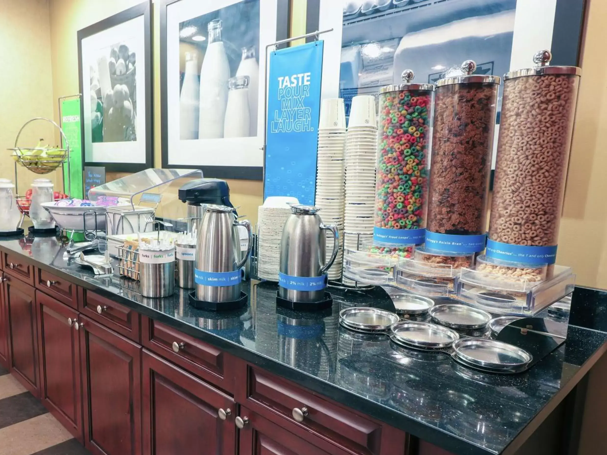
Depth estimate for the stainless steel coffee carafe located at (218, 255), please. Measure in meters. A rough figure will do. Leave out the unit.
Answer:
1.53
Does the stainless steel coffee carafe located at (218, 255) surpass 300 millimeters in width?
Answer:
nope
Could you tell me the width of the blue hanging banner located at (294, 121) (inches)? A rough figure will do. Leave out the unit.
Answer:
7
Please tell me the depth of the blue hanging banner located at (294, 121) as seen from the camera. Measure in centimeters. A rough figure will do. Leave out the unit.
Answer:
189
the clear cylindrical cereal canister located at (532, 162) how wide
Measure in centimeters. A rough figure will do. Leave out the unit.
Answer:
15
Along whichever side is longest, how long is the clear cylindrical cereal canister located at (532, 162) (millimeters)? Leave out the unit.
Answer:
464
